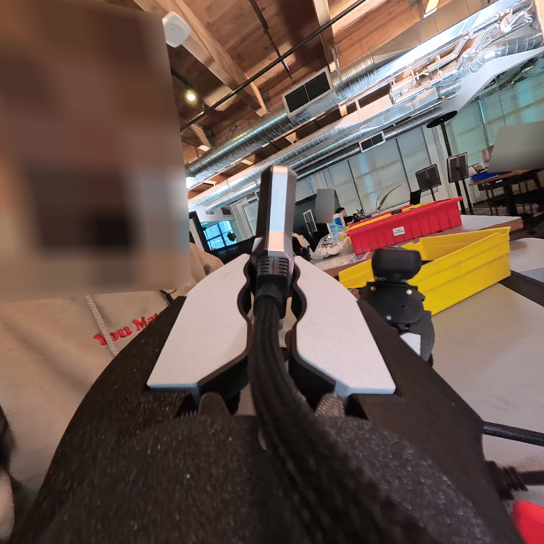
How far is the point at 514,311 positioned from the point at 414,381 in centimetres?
46.6

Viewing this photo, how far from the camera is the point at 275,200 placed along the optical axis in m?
0.112

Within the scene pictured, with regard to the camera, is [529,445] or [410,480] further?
[529,445]

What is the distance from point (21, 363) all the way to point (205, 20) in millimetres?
3656

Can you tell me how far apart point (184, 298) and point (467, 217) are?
126.7 cm

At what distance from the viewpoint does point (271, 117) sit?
354.0 centimetres

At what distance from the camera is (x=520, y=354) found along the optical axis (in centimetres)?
28.5

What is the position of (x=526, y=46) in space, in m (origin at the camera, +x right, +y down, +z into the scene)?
(3.943, -3.505, 3.576)

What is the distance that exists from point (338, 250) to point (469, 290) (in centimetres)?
77.4

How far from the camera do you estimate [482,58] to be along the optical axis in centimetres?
378.6

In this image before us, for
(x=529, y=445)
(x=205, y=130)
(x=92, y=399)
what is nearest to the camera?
(x=92, y=399)

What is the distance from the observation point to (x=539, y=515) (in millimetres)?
90

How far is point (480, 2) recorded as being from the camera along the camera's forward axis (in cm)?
256.1

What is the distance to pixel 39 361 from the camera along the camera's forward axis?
269 mm

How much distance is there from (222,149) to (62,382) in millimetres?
4301

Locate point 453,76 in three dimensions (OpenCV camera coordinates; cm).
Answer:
(341.1, -367.6, 434.4)

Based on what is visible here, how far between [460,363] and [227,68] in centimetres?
374.4

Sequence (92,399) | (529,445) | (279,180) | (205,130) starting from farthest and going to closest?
(205,130)
(529,445)
(279,180)
(92,399)

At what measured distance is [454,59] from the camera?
425.1cm

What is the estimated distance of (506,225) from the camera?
680mm

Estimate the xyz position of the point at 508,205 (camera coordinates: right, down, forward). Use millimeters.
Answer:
(3129, -889, 3056)

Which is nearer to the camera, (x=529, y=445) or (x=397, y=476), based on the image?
(x=397, y=476)

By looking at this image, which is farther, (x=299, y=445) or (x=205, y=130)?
(x=205, y=130)
